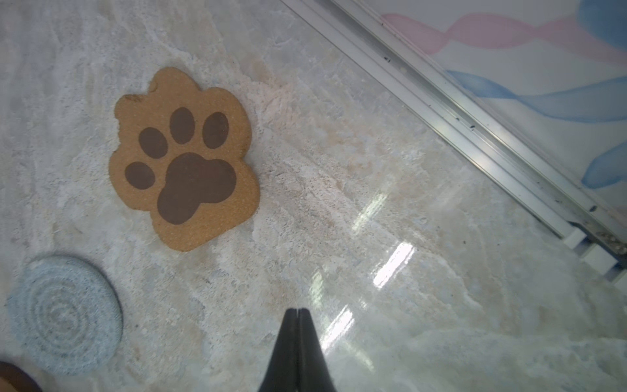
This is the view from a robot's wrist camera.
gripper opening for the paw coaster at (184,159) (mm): 117
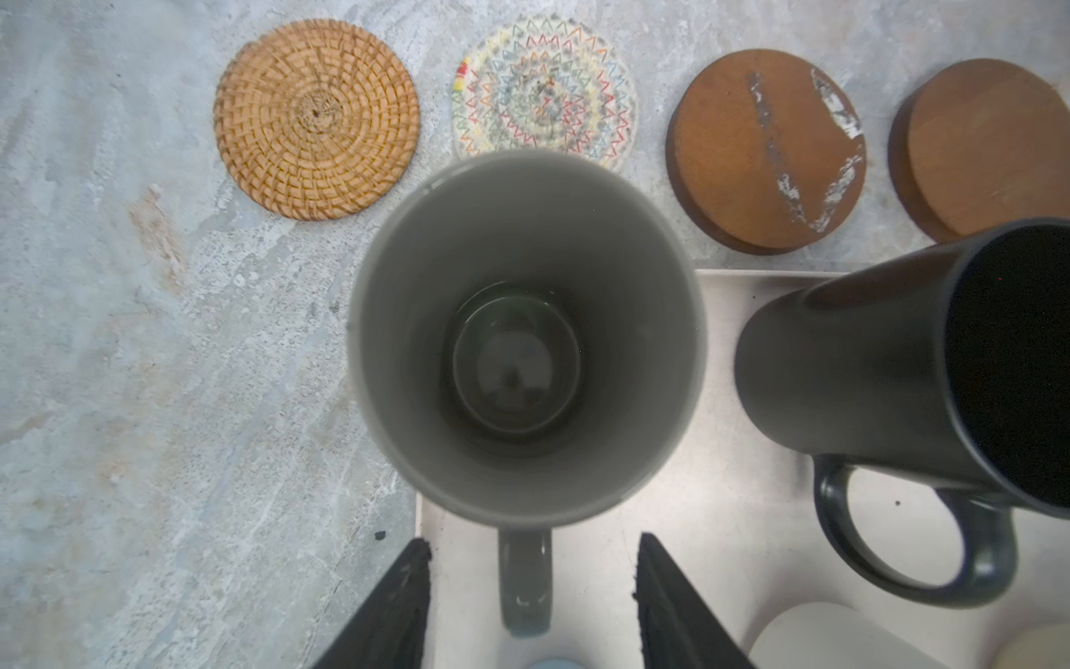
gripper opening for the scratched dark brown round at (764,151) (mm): 110
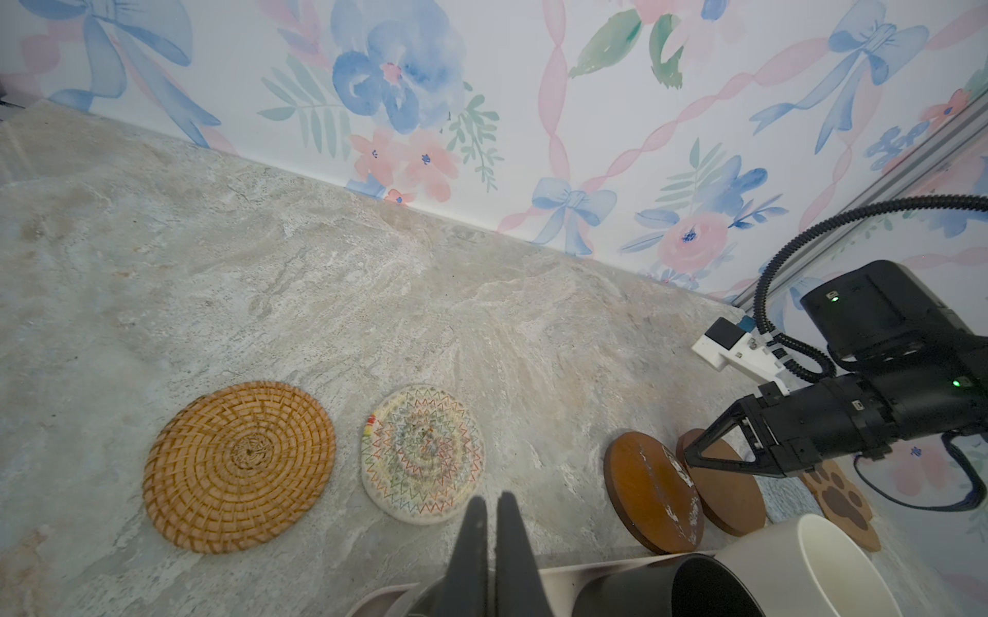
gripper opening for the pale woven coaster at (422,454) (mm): 102
